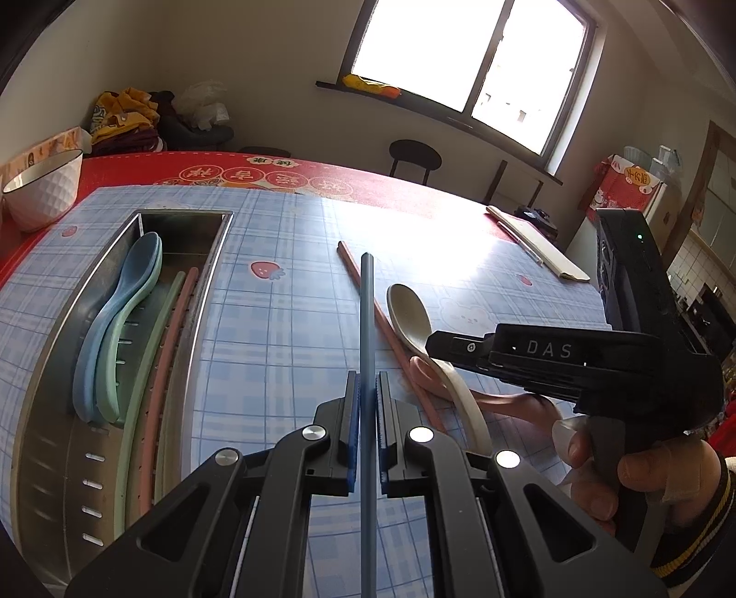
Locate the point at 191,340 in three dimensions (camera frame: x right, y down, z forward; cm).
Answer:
(-8.1, 1.6, 11.3)

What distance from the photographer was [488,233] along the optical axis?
483 mm

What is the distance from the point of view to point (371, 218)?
36.9cm

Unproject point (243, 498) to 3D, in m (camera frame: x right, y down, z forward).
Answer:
(-0.035, 0.054, 0.061)

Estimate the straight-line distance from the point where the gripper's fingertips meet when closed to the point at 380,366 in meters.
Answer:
0.058

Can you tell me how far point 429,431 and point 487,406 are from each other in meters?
0.111

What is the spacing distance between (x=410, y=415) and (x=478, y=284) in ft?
0.849

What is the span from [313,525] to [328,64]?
1.343 metres

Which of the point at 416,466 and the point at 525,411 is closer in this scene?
the point at 416,466

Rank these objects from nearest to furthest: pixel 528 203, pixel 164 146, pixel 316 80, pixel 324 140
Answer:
pixel 164 146, pixel 316 80, pixel 324 140, pixel 528 203

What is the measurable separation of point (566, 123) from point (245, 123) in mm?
1871

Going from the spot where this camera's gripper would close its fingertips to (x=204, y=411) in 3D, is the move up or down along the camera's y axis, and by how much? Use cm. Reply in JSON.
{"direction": "down", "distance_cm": 2.2}

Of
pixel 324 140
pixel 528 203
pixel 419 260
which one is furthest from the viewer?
pixel 528 203

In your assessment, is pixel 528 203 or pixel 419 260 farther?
pixel 528 203

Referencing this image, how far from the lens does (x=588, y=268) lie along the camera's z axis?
4.631 feet

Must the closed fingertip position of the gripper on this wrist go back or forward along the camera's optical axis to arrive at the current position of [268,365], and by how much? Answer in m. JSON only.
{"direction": "forward", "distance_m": 0.033}

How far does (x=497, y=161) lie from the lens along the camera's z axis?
127.7cm

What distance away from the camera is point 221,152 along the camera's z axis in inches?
17.81

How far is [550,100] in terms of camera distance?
3.744 feet

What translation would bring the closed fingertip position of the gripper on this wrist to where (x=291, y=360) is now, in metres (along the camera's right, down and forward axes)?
(-0.046, -0.001, 0.040)

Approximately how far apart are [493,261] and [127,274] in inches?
17.21

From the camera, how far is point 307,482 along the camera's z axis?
0.214 ft

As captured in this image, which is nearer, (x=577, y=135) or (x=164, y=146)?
(x=164, y=146)

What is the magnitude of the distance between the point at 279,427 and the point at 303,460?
7.7 cm

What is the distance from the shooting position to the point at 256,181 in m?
0.371

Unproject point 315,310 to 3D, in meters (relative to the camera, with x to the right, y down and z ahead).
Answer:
(-0.037, 0.003, 0.210)

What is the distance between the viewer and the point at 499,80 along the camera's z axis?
3.503 feet
